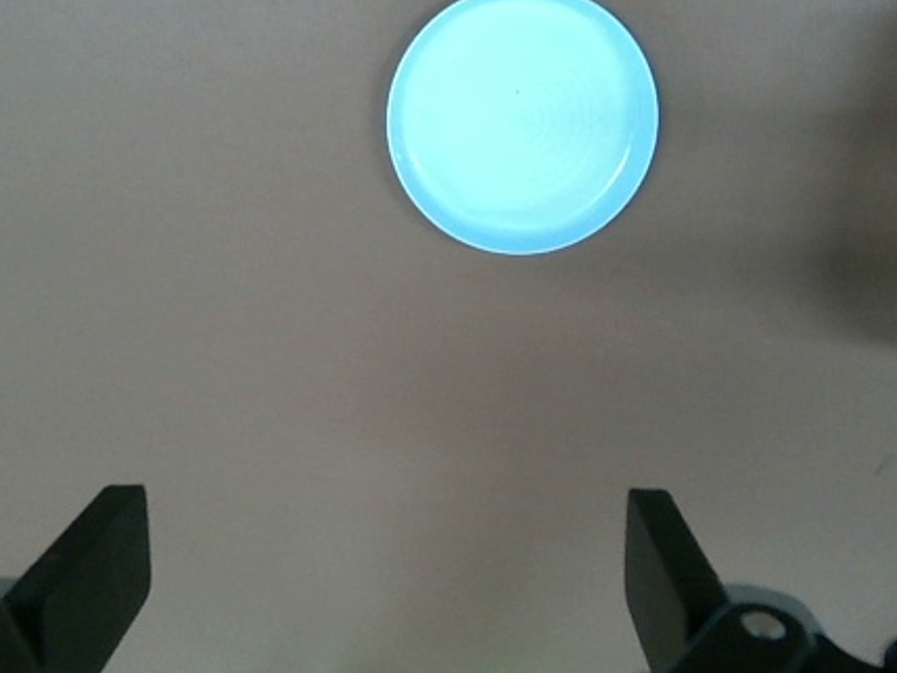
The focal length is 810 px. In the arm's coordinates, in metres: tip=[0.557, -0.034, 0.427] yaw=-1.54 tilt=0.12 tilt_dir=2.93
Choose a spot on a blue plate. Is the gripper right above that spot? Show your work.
Blue plate: at (521, 95)
Spot straight below the gripper: (440, 196)
Offset right in the picture ≈ 0.057 m
Offset up in the picture ≈ 0.070 m
Picture right, in the arm's axes = (cos(yaw), sin(yaw)) = (cos(-1.54), sin(-1.54)) = (0.031, -1.000)
Picture up, in the arm's axes = (-sin(yaw), cos(yaw)) = (1.000, 0.031)
Move = offset right * picture right + offset up * picture up = 0.057 * (0.031, -1.000) + 0.070 * (1.000, 0.031) = (0.072, -0.055) m
New position = tip + move = (0.557, -0.034) + (0.072, -0.055) = (0.629, -0.089) m
Length of the move = sqrt(0.072^2 + (-0.055)^2) = 0.091 m
Lined up (within 0.02 m)? 0.091 >= 0.02, so no
